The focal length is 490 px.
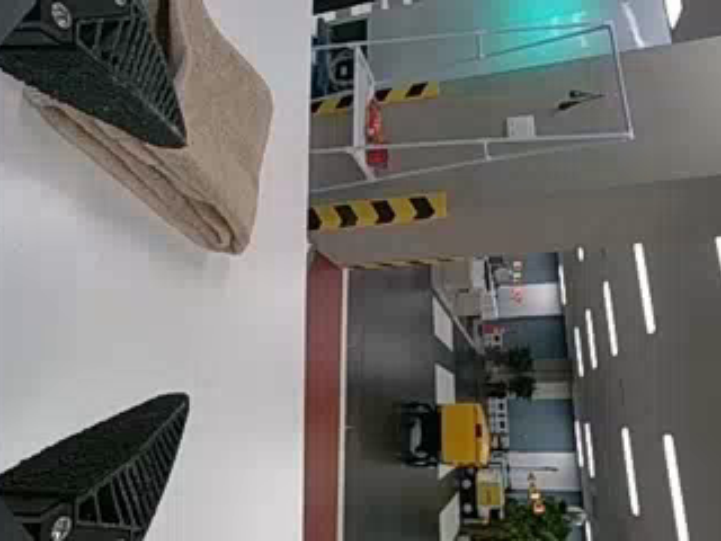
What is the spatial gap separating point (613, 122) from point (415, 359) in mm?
3702

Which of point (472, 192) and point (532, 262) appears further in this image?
point (532, 262)

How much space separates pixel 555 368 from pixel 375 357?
10.829 metres

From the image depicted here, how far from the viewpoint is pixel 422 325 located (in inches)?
235.17

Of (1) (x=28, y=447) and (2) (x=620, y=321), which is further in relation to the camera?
(2) (x=620, y=321)

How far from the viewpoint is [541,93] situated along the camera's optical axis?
7.460ft

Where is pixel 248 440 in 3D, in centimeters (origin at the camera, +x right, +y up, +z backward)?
(-10.7, -16.5, -47.7)

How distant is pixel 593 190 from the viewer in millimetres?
2081

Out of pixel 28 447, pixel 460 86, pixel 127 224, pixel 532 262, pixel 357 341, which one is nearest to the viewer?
pixel 28 447

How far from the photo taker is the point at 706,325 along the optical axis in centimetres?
417.0

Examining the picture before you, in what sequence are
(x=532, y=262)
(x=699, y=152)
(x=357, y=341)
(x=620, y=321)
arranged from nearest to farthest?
(x=699, y=152)
(x=357, y=341)
(x=620, y=321)
(x=532, y=262)

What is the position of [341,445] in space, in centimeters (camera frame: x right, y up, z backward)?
(-11.5, -107.1, -300.7)

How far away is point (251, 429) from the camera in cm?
48.5

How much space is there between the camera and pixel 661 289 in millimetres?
5343

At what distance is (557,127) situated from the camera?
7.216 ft

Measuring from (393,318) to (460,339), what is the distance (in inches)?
222.73

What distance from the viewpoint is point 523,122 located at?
2255mm

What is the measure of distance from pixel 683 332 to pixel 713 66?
3514 mm

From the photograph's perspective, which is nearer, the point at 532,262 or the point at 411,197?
the point at 411,197

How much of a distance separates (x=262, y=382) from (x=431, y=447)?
4625mm

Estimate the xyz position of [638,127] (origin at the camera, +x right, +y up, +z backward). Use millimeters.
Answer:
(1225, 630, -2086)

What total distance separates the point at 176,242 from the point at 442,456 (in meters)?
4.675

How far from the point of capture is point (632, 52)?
220.7 cm
